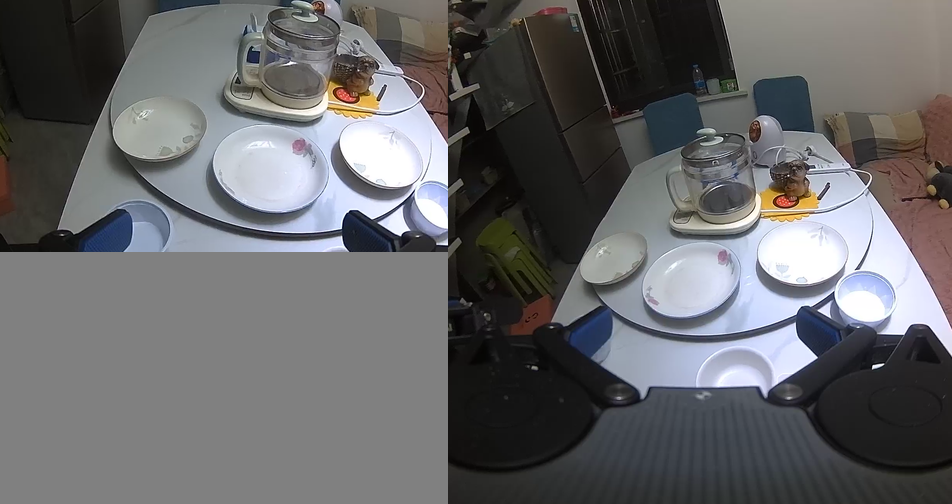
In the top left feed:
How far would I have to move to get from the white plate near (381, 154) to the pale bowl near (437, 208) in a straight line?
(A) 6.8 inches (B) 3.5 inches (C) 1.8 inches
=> (A)
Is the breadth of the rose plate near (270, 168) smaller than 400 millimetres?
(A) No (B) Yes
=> (B)
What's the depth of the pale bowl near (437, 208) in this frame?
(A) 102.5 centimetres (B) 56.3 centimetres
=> (B)
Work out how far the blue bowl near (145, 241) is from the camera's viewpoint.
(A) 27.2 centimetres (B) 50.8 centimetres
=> (B)
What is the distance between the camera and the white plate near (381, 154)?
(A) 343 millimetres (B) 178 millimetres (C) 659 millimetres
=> (C)
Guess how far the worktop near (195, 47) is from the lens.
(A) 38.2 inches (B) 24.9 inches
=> (A)
